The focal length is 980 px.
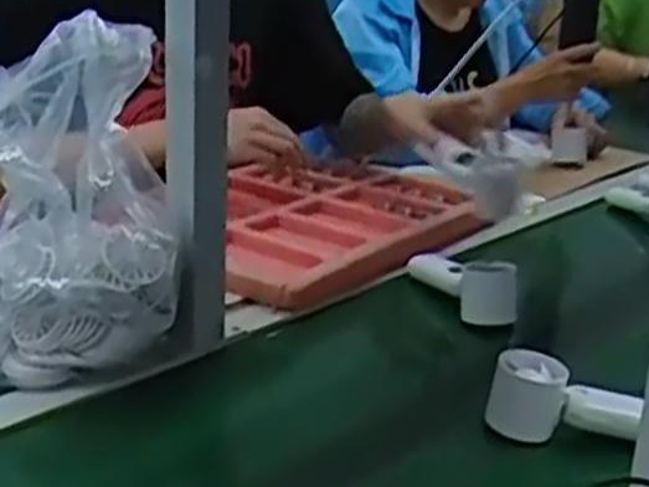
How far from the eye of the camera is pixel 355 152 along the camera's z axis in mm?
1463

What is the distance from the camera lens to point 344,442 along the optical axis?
108.1 cm

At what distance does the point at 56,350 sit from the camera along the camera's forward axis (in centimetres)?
78.3

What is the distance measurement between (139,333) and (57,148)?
0.173m

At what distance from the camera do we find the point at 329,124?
1.419 meters

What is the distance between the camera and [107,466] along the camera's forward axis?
893 millimetres

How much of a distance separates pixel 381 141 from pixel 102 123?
65.0 centimetres

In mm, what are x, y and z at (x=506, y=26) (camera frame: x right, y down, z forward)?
(307, -364, 1642)

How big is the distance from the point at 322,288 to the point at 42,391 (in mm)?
316

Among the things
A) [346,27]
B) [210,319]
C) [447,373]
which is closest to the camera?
[210,319]

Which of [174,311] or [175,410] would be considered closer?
[174,311]

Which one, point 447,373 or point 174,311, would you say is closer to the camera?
point 174,311

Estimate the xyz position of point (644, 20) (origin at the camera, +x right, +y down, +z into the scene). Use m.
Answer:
(0.645, -0.449, 1.969)

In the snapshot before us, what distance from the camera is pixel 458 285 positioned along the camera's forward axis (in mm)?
981

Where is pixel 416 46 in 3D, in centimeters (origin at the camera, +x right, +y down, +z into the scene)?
(14.5, -31.0, 153.5)

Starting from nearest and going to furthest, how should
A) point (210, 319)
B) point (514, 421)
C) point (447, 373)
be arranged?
point (514, 421), point (210, 319), point (447, 373)

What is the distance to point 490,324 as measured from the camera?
966 mm

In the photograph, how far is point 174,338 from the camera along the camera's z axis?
851 mm

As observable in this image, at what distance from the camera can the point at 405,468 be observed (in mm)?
1010

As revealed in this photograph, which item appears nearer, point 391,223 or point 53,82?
point 53,82

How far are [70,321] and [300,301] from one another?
271 millimetres

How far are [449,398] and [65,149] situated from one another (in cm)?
45.7

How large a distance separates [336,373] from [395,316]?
9.1 cm
